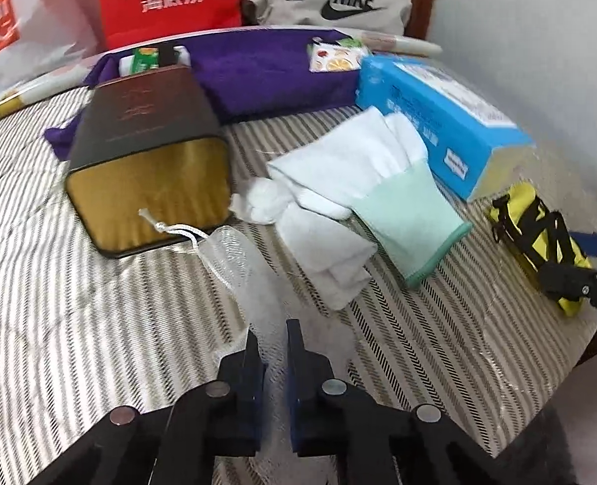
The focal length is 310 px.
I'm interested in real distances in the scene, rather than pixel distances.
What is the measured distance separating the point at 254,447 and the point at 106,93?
0.672 ft

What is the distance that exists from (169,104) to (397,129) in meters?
0.14

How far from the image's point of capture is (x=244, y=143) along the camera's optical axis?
226 mm

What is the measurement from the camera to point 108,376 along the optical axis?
10.9 cm

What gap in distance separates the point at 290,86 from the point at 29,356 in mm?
271

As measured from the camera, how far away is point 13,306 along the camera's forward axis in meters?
0.12

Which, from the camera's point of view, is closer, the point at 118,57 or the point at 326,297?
the point at 326,297

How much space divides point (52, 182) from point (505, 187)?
386 millimetres

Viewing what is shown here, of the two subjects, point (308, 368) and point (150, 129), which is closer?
point (308, 368)

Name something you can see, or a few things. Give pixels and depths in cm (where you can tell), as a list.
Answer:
- mint cuff (413,224): 17.1 cm
- dark green tin (148,145): 11.2 cm
- white mesh drawstring bag (245,269)
- grey Nike bag (327,0): 40.2 cm
- purple towel (272,75): 23.2 cm

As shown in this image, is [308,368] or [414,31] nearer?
[308,368]

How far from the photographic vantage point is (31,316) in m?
0.12

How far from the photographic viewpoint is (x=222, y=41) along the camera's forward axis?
34.4 cm

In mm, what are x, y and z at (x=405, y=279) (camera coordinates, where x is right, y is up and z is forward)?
(58, -20, 159)

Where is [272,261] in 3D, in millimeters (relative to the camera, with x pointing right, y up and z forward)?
(-14, -10, 158)

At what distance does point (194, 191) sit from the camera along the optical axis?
5.49 inches

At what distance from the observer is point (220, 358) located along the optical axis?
0.12 m

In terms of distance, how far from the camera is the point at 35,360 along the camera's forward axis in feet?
0.34
